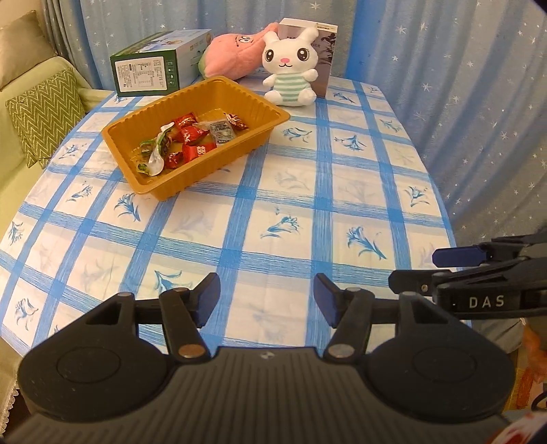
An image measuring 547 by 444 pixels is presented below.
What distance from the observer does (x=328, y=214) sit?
36.8 cm

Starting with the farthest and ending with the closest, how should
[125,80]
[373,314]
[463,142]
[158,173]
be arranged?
1. [463,142]
2. [125,80]
3. [158,173]
4. [373,314]

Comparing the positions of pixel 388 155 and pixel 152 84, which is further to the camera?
pixel 152 84

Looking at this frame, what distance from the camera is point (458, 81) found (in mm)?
519

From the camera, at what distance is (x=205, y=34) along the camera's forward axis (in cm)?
60.6

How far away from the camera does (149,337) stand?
245 mm

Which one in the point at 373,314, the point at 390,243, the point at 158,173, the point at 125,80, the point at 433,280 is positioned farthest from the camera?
the point at 125,80

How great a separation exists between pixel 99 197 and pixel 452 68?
3.111 feet

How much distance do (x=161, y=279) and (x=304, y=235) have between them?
0.197 meters

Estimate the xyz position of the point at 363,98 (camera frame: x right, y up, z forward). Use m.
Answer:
(0.270, 0.328, 0.620)

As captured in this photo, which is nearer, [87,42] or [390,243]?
[390,243]

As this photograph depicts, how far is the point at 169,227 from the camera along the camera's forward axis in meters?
0.339

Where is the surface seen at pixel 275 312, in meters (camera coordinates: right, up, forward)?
(0.010, -0.111, 0.278)

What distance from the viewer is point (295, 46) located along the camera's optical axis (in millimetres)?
448

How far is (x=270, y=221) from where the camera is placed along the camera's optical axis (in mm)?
356

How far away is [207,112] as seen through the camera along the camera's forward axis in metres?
0.502

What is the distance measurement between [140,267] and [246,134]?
0.241 meters

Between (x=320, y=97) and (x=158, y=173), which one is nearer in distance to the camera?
(x=158, y=173)

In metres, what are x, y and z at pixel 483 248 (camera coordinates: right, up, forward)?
(0.194, -0.029, 0.166)

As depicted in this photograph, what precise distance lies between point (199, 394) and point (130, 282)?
0.960 feet

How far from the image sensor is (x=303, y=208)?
0.372 m

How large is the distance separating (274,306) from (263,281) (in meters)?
0.035

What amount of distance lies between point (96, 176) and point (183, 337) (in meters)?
0.447
